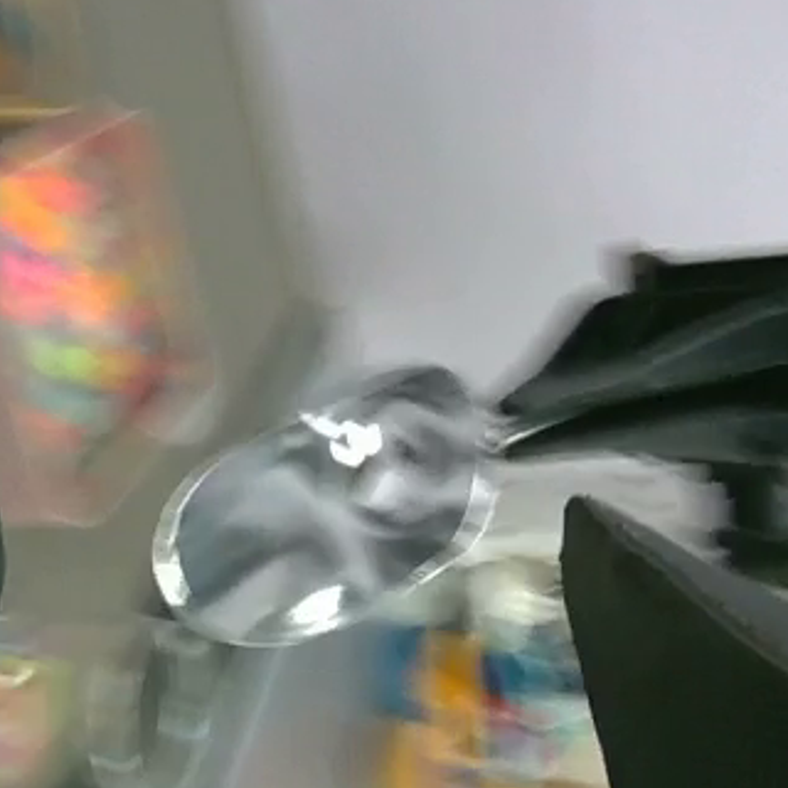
Distance from the fingertips to the shiny metal scoop seen at column 338, row 510: 11cm.
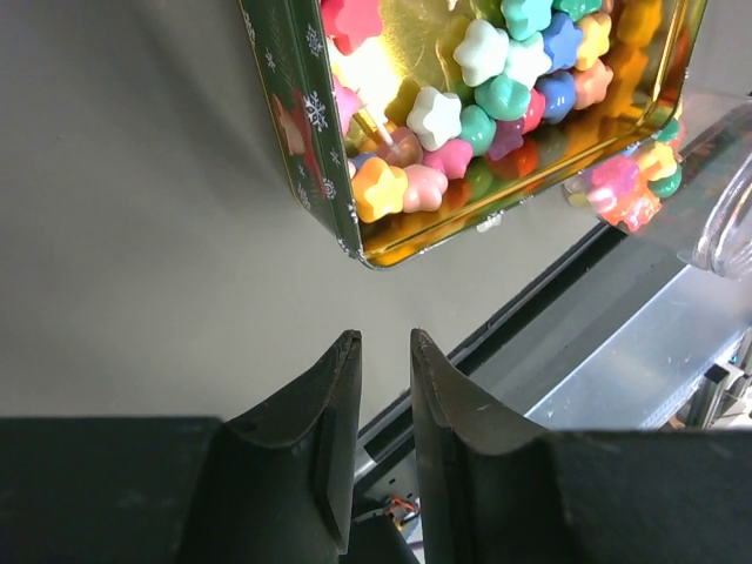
Distance from the fingertips to the green-walled gold tin seen at column 653, row 32: 18cm.
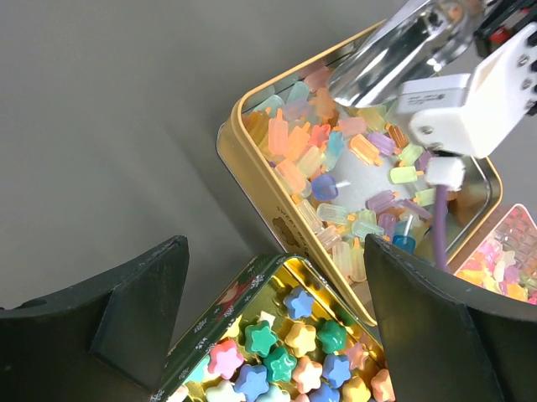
Distance from the fingertips to the gold tin seen at column 480, row 196: 24cm.
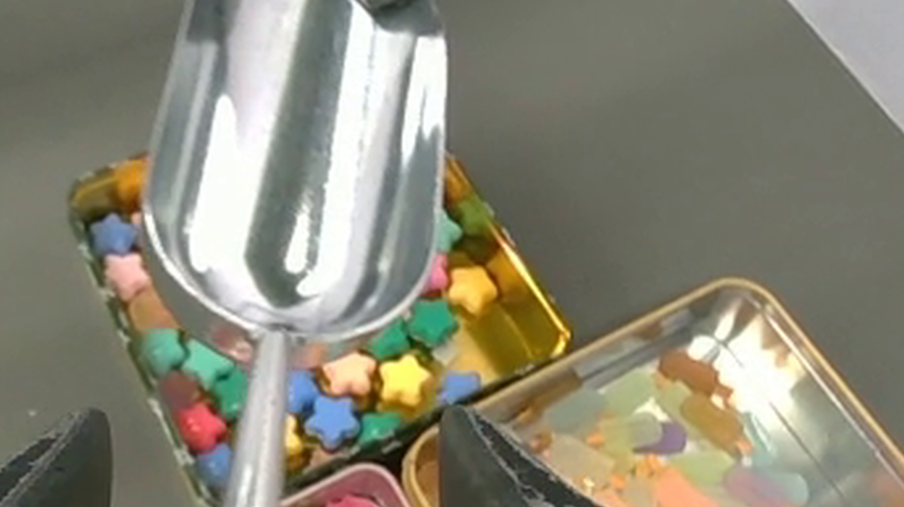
Distance from the fingertips to the shiny metal scoop seen at column 295, row 156: 8cm.
